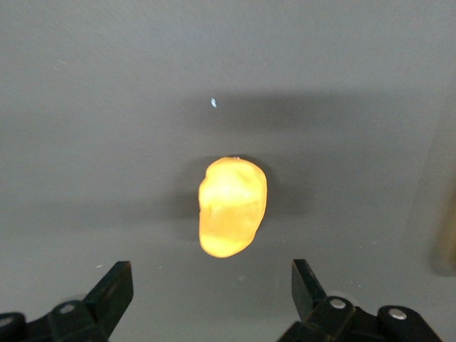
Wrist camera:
Please estimate how far the potato lies ahead of the gripper tips along its pointing axis. Round it. Answer in a sentence. -> The potato lies ahead of the gripper tips, along the gripper axis, by 6 cm.
If the jaws kept going straight ahead, would they pass within 2.1 cm of the potato? Reply YES or NO. -> NO.
